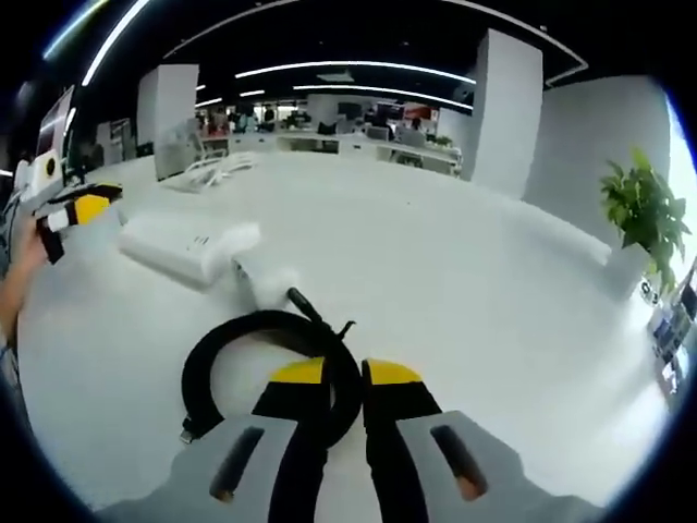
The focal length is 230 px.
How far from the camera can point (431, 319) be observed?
0.179m

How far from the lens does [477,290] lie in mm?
218

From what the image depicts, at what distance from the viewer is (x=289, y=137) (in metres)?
2.552

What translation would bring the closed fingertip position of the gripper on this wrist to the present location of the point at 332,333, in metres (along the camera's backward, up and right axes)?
(-0.011, 0.010, -0.020)

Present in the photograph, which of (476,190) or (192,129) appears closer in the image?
(476,190)

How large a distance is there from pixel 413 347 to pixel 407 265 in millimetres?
109

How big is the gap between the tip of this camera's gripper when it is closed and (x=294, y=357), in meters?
0.047

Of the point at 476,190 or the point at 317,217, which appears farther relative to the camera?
the point at 476,190

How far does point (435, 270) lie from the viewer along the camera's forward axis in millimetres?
243

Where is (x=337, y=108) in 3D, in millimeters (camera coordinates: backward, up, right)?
(-4019, 3164, -201)

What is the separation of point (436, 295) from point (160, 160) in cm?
431.4

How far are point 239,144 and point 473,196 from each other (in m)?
2.953

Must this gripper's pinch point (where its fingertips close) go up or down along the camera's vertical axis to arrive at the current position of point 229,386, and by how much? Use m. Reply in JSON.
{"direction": "down", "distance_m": 0.019}

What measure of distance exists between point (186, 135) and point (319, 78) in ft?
9.500

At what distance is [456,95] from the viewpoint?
3.278 meters

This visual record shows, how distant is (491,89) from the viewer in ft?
5.234

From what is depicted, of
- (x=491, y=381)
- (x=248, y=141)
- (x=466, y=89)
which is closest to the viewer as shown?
(x=491, y=381)

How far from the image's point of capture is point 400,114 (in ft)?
12.667

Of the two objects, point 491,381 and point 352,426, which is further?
point 491,381

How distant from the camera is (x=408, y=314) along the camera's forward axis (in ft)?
0.596

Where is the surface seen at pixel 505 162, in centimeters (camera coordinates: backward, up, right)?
(-195.6, 110.1, 177.6)

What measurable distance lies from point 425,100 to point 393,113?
72.5 centimetres

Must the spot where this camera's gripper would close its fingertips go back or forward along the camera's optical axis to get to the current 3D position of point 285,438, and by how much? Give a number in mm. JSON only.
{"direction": "back", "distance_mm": 78}

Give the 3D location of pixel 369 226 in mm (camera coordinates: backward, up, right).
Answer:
(-323, 50, 32)

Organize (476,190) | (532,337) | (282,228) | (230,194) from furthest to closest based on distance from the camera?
1. (476,190)
2. (230,194)
3. (282,228)
4. (532,337)

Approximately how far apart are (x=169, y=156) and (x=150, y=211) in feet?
13.188

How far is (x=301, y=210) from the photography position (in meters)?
0.348
